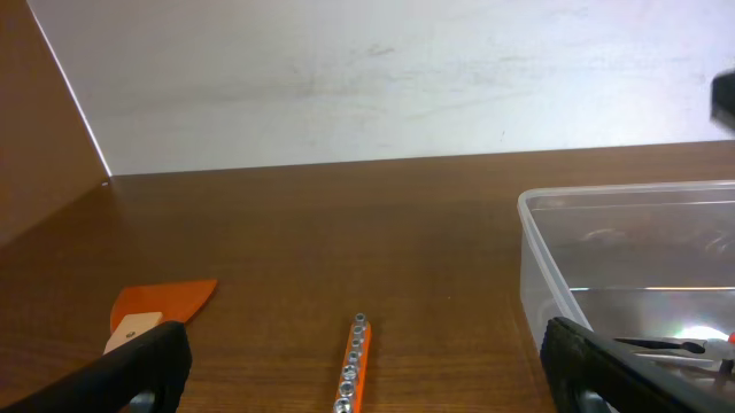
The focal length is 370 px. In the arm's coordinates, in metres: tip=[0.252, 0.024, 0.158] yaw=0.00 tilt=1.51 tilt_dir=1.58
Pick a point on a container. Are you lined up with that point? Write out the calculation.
Container: at (541, 270)
Spot straight below the gripper: below the picture
Error right in the picture ≈ 0.096 m
Error up in the picture ≈ 0.106 m
Picture right, in the arm's axes = (cos(yaw), sin(yaw)) = (cos(0.00), sin(0.00)) = (1.000, 0.000)
Picture up, in the arm's axes = (-sin(yaw), cos(yaw)) = (0.000, 1.000)
Move = error right × picture right + error up × picture up = 0.096 × (1.000, 0.000) + 0.106 × (0.000, 1.000) = (0.096, 0.106) m
Target = tip + move = (0.252, 0.024) + (0.096, 0.106) = (0.348, 0.130) m
Length of the move = √(0.096² + 0.106²) = 0.143 m
Lined up (within 0.02 m)? 0.143 ≥ 0.02, so no
